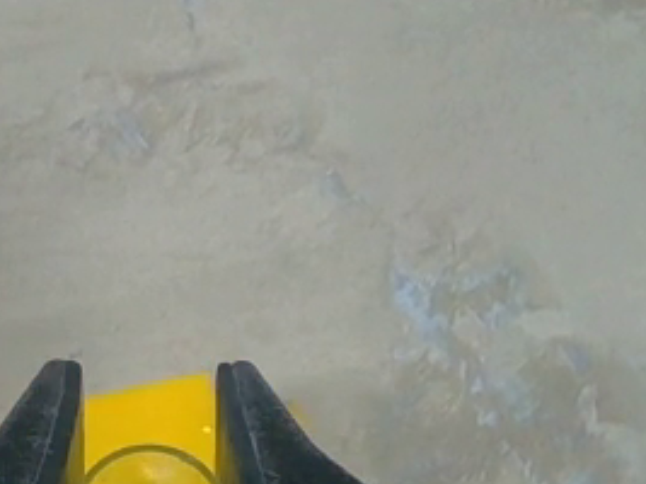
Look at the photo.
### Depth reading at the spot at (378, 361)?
32.8 cm

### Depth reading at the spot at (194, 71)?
35.4 cm

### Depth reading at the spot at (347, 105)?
36.0 cm

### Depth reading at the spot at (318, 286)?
33.3 cm

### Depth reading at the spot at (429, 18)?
37.9 cm

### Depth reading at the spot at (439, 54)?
37.4 cm

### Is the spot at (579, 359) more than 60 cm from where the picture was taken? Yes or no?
No

